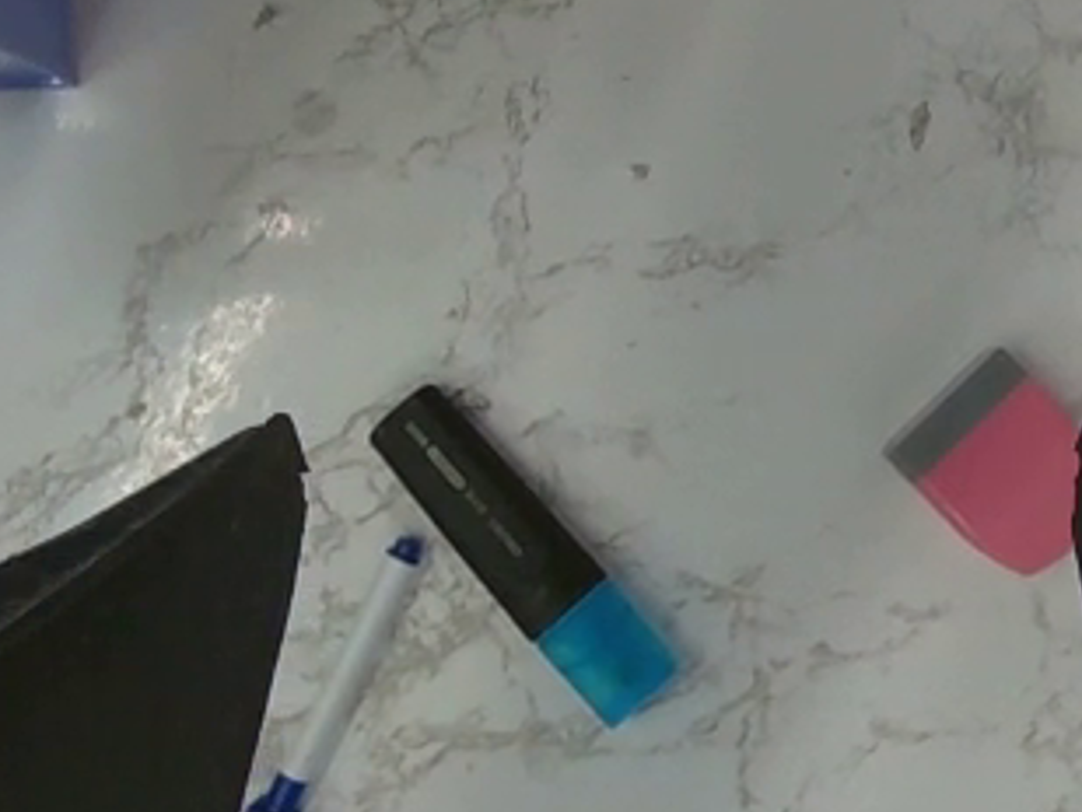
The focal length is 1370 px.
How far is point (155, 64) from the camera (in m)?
0.400
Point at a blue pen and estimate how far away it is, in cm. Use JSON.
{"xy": [334, 708], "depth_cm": 37.8}
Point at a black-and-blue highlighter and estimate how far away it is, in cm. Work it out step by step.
Position in the image: (519, 551)
Endpoints: (397, 409), (653, 702)
Apparent size = √((653 - 397)² + (702 - 409)²) = 389 px
Physical size ≈ 10.5 cm
Depth = focal length · physical size / apparent size = 1370 · 10.5 / 389 = 37.0 cm
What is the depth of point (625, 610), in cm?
37.2
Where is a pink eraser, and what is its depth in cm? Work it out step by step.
Position in the image: (989, 467)
Endpoints: (950, 526), (1067, 410)
Apparent size = √((1067 - 950)² + (526 - 410)²) = 165 px
Physical size ≈ 4.4 cm
Depth = focal length · physical size / apparent size = 1370 · 4.4 / 165 = 36.5 cm
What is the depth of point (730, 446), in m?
0.387
